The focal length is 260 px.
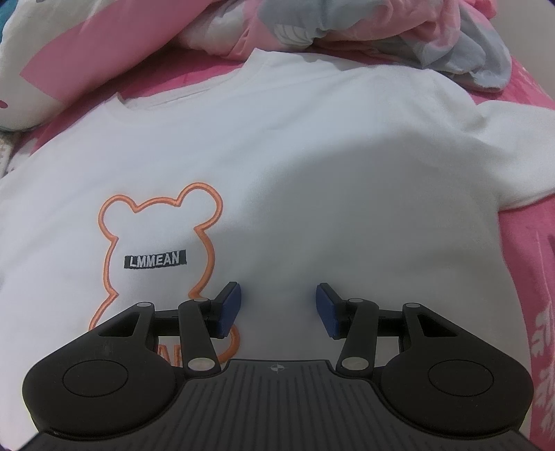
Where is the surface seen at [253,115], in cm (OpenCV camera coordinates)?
(-2.3, -10.2, 21.6)

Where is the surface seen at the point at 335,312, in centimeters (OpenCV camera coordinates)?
(2.3, 3.4, 10.2)

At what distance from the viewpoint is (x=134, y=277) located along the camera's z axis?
156 mm

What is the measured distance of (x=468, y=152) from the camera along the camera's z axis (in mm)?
180

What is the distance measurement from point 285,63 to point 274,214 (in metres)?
0.181

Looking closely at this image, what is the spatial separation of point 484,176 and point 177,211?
259 mm

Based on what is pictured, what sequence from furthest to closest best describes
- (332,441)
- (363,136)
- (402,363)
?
1. (363,136)
2. (402,363)
3. (332,441)

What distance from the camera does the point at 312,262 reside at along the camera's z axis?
159 mm

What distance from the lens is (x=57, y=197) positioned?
0.638 feet

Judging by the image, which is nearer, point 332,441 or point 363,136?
point 332,441

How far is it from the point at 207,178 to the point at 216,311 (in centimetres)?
11.8

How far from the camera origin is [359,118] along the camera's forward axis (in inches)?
8.23

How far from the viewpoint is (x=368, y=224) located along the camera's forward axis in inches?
6.59

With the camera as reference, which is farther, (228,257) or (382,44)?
(382,44)

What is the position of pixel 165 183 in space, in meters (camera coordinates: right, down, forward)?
(-0.091, -0.037, 0.192)

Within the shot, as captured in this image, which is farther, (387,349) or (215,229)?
(215,229)

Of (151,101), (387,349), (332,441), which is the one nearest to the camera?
(332,441)

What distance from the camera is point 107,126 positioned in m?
0.233

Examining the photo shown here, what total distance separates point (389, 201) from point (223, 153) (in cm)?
13.3

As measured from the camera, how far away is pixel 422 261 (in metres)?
0.149

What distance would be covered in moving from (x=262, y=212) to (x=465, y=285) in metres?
0.150

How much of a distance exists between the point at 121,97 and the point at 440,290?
37.9 cm

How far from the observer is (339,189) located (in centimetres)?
18.0
